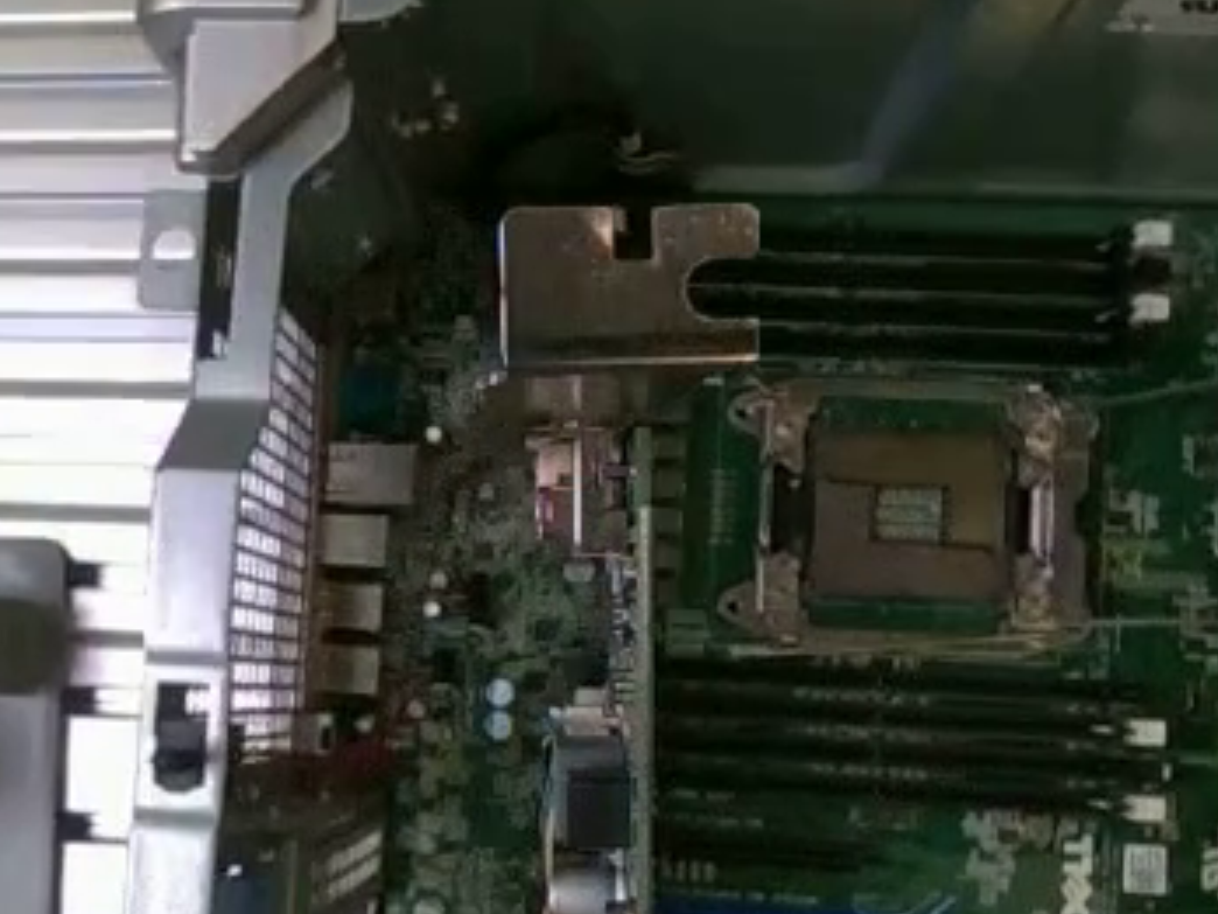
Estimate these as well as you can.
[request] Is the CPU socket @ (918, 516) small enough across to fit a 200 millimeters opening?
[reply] yes
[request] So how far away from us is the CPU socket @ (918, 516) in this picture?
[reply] It's about 382 millimeters away.
